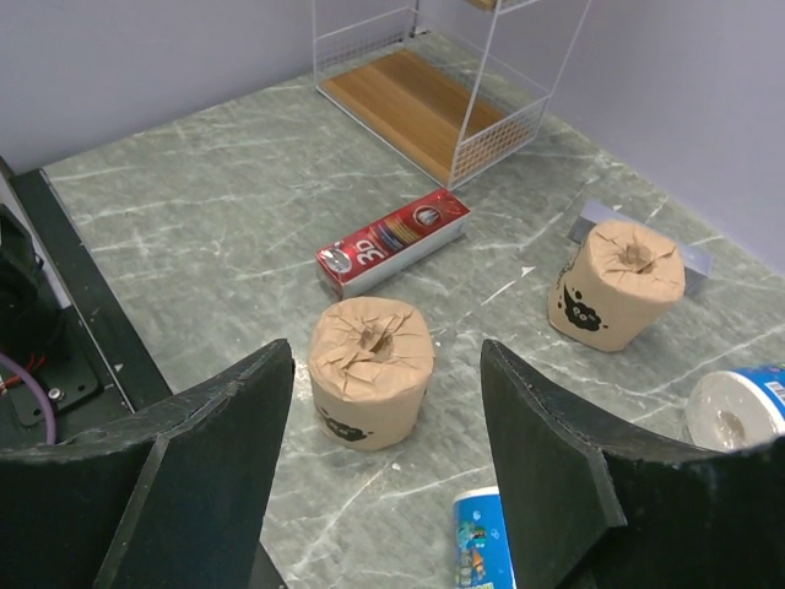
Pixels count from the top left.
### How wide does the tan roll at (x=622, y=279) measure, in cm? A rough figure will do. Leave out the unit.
10

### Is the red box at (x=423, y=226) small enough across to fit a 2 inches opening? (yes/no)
No.

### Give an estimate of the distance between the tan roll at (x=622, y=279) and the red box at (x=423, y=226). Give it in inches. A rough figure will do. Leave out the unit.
9

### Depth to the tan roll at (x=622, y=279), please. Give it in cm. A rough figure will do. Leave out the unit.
47

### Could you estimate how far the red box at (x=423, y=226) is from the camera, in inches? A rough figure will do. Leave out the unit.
23

